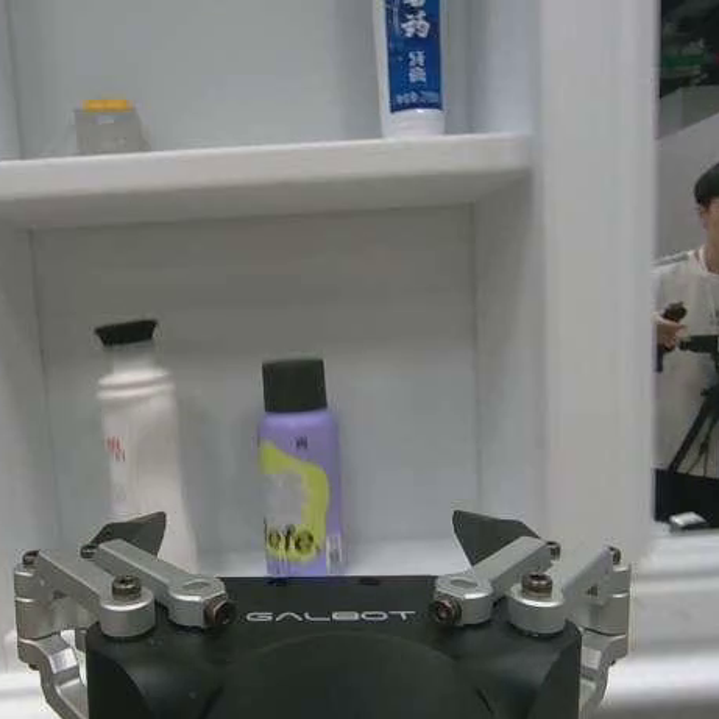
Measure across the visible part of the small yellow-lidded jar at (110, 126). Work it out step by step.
Physical span ≈ 3.6 cm
Endpoints: (75, 129), (140, 124)
Span in pixels = sqrt((140 - 75)^2 + (129 - 124)^2) = 65 px
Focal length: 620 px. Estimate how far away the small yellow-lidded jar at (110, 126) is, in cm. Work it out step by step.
Depth = focal length * physical span / span in pixels = 620 * 3.6 / 65 = 34.3 cm
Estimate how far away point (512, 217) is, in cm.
30.5
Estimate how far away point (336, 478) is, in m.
0.33
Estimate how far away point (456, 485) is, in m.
0.39
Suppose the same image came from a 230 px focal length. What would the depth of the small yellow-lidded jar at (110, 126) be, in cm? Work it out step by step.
Depth = focal length * physical span / span in pixels = 230 * 3.6 / 65 = 12.7 cm
